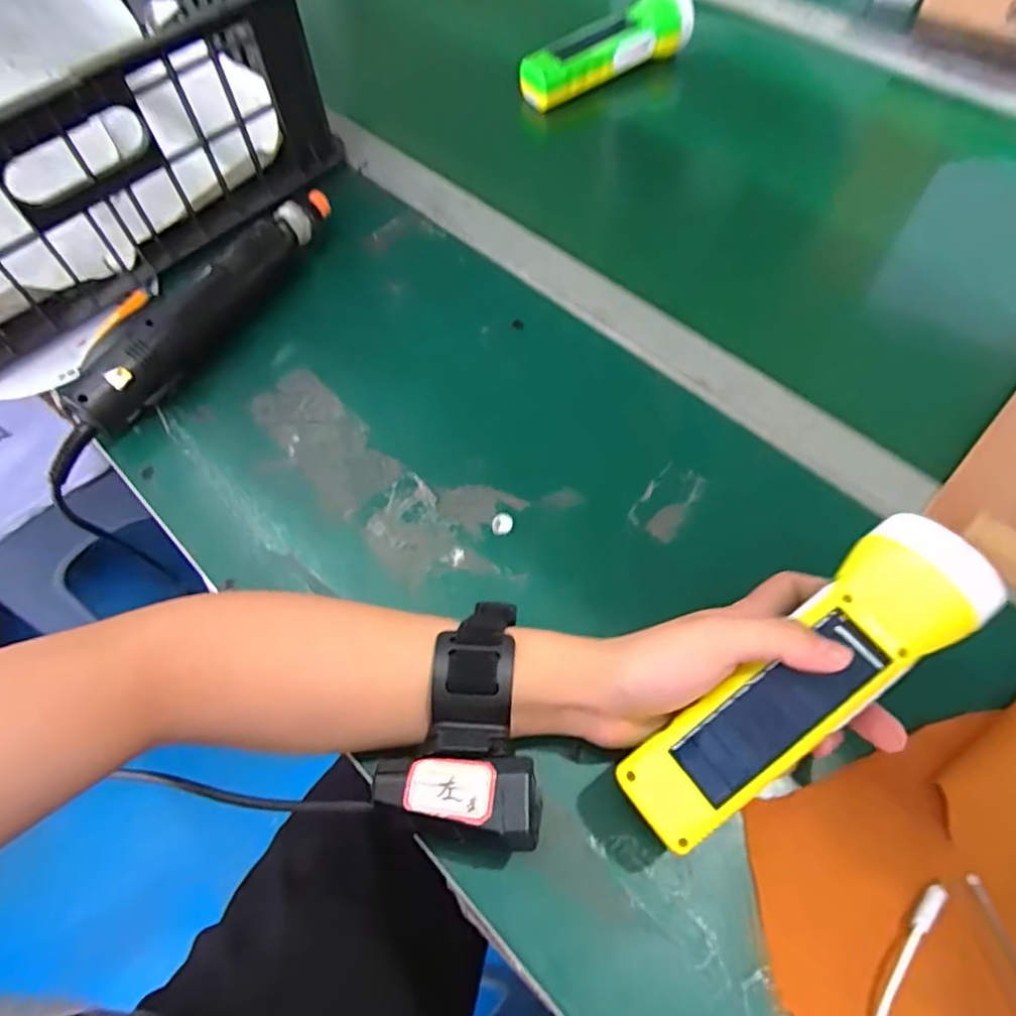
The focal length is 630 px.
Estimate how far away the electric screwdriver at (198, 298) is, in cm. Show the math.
Edge pixels: (75, 421), (327, 200)
Real size across the view ≈ 23.8 cm
Size in pixels = √((327 − 75)² + (421 − 200)²) = 335 px
Distance = focal length × real size ÷ size in pixels = 630 × 23.8 ÷ 335 = 44.8 cm
